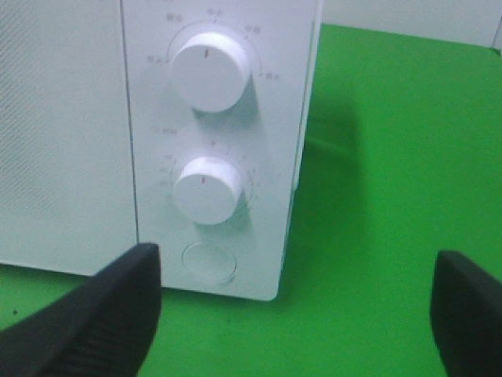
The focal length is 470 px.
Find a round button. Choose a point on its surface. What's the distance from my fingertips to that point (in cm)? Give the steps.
Where the fingertips would meet: at (303, 280), depth: about 12.0 cm
Round button: at (209, 264), depth: about 30.7 cm
Forward = object depth - fingertip depth = 30.7 - 12.0 = 18.7 cm
Right of the fingertips: about -6.0 cm
Down from the fingertips: about 3.8 cm
Distance = sqrt(forward^2 + right^2 + down^2) = sqrt(18.7^2 + (-6.0)^2 + 3.8^2) = 20.0 cm
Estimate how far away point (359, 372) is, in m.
0.302
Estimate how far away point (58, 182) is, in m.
0.284
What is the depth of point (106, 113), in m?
0.259
